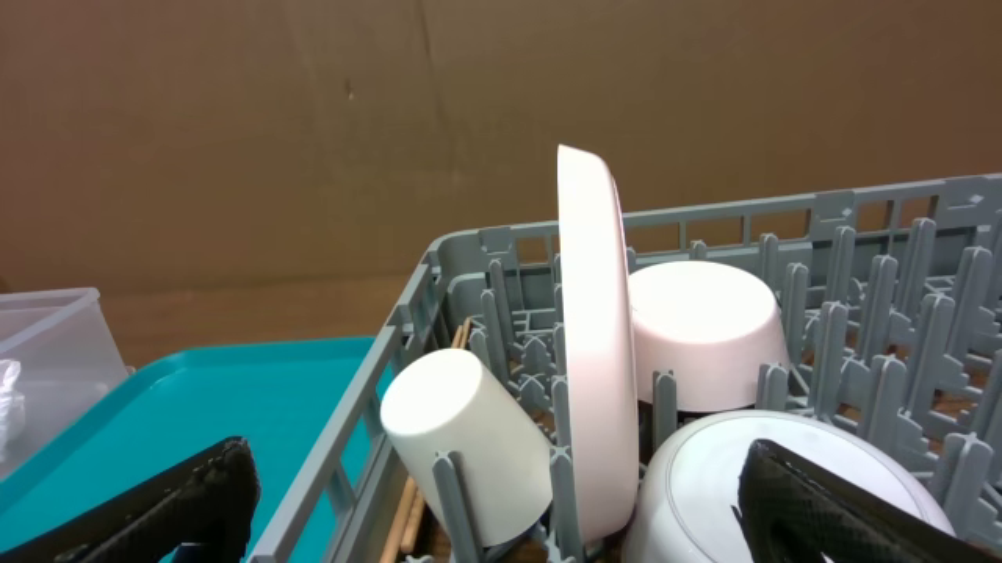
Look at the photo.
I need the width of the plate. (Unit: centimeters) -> 2.3 cm
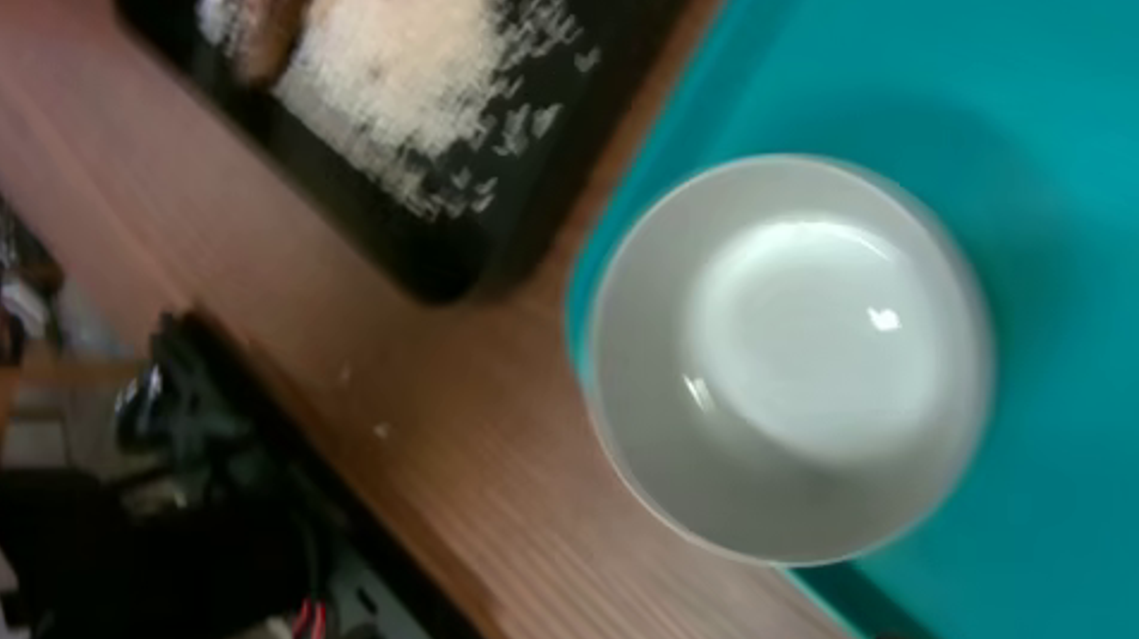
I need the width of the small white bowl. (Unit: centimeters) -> 12.3 cm
